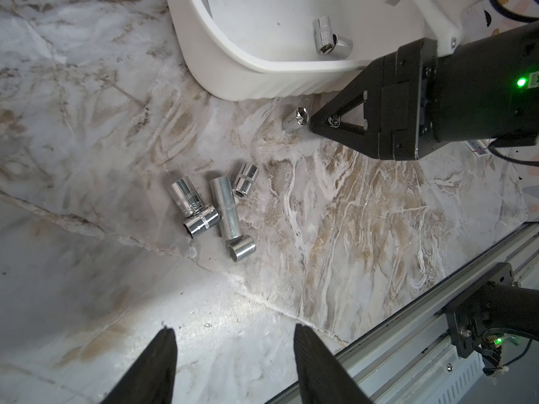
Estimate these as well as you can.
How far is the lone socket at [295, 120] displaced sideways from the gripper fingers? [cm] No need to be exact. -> right: 6 cm
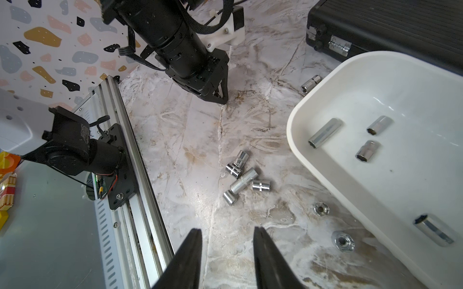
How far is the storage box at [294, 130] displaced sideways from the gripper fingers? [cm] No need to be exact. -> right: 9 cm
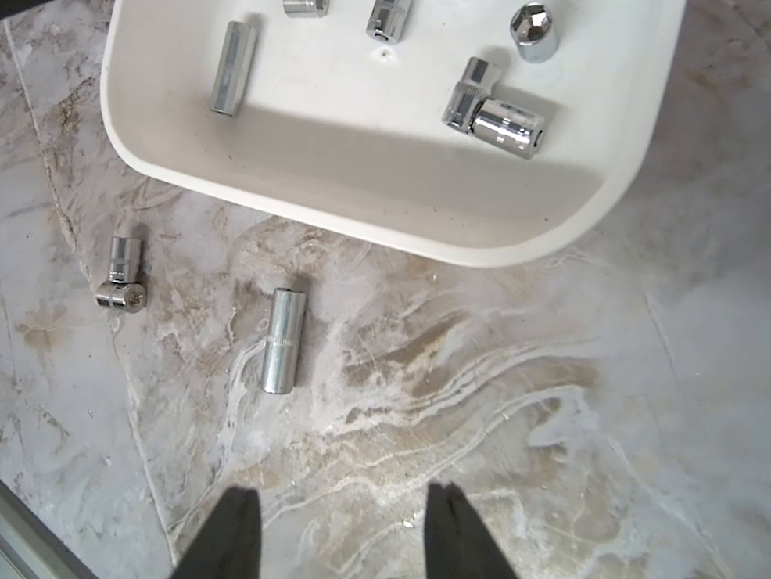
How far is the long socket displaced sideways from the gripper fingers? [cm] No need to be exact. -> left: 3 cm
